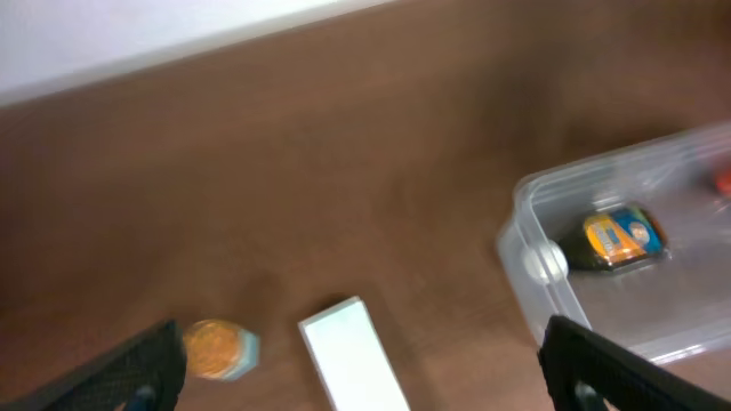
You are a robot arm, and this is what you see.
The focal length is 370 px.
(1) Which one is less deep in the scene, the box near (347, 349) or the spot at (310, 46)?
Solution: the box near (347, 349)
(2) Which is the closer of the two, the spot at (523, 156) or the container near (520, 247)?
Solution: the container near (520, 247)
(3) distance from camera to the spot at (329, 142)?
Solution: 40.7 cm
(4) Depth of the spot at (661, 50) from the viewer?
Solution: 43.1 cm
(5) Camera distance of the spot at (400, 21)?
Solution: 48.1 cm
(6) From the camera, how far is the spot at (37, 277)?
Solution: 35.7 cm
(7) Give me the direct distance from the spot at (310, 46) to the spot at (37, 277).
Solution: 38.6 cm
